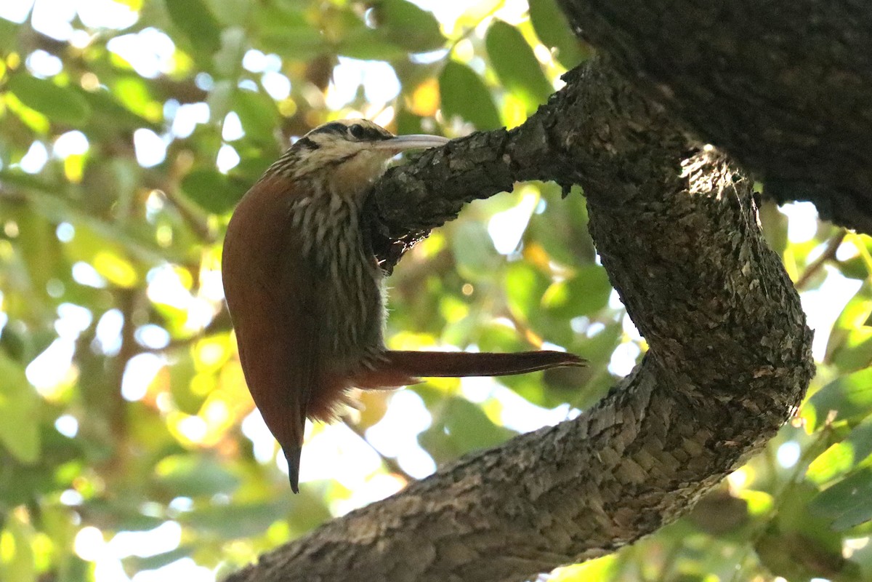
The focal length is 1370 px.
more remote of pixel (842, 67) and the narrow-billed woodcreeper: narrow-billed woodcreeper
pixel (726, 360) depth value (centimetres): 37.8
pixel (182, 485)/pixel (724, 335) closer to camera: pixel (724, 335)
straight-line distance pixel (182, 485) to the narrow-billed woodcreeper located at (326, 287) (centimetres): 17.9
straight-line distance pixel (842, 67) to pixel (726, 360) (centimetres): 10.9
